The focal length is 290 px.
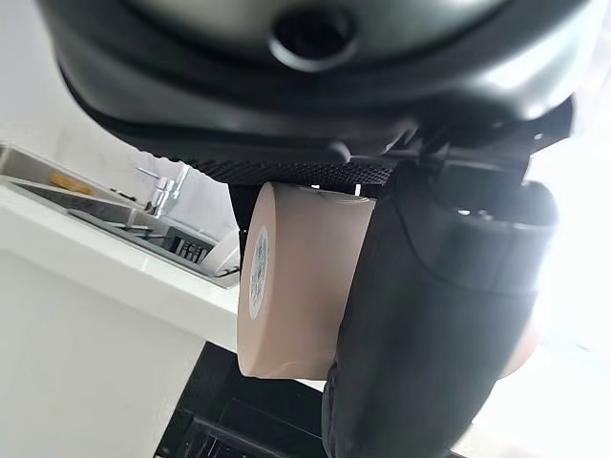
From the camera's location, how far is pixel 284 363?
86 millimetres

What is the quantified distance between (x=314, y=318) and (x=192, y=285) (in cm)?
28.9

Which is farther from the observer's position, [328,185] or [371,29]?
[328,185]

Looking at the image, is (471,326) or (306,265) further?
(306,265)

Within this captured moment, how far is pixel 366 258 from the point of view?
0.077m

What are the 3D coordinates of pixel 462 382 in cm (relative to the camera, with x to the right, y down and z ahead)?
(3.2, 3.2, 6.4)

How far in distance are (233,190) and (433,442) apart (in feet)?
0.334

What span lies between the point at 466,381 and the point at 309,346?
4.2cm

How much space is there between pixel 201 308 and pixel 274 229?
0.930 feet

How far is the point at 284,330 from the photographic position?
85 millimetres

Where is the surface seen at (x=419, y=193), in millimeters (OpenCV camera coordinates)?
(22, -10, 62)

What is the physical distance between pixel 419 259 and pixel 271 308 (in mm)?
45

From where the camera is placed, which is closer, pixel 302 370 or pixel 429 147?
pixel 429 147

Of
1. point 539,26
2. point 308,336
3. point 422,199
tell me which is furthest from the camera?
point 308,336

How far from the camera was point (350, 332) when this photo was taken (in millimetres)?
80

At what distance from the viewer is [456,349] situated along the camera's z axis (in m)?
0.063

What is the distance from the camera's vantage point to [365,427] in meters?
0.075

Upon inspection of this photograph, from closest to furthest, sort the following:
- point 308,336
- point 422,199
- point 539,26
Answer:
point 539,26 < point 422,199 < point 308,336

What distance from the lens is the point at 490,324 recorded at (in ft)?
0.199

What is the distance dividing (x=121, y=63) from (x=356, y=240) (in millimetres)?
68

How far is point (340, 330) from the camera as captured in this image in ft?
0.281

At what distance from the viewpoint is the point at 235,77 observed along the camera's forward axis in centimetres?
5.0

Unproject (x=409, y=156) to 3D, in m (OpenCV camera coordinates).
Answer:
(0.021, -0.020, 0.069)
